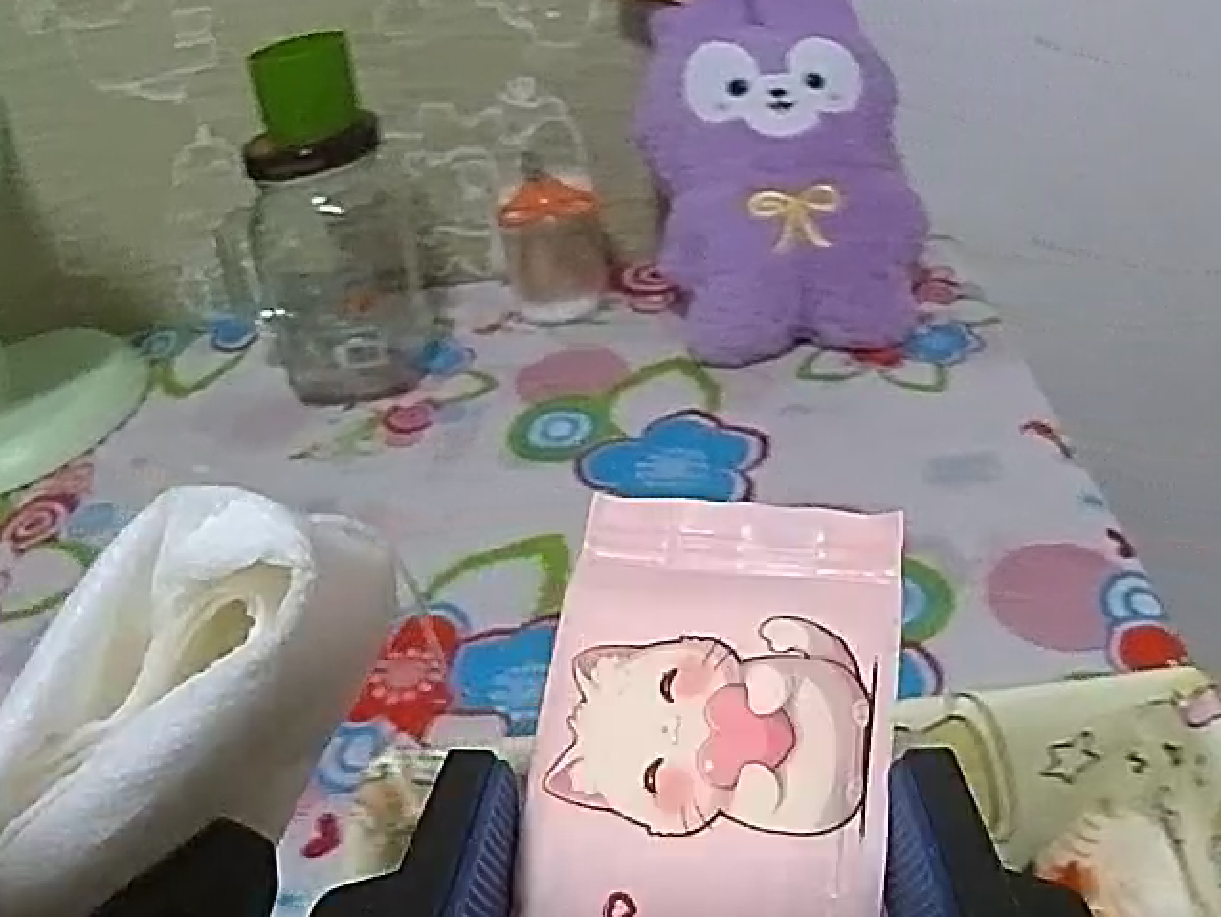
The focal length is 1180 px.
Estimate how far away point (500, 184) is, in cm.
68.9
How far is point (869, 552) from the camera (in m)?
0.138
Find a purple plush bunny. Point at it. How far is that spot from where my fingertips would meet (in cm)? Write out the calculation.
Where the fingertips would meet: pixel (706, 813), depth ~ 12.9 cm
Purple plush bunny: pixel (764, 121), depth ~ 57.0 cm
Forward = object depth - fingertip depth = 57.0 - 12.9 = 44.1 cm
Right of the fingertips ~ 3.3 cm
Down from the fingertips ~ -21.9 cm
Straight-line distance = sqrt(forward**2 + right**2 + down**2) = sqrt(44.1**2 + 3.3**2 + (-21.9)**2) = 49.3 cm
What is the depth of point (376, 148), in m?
0.549
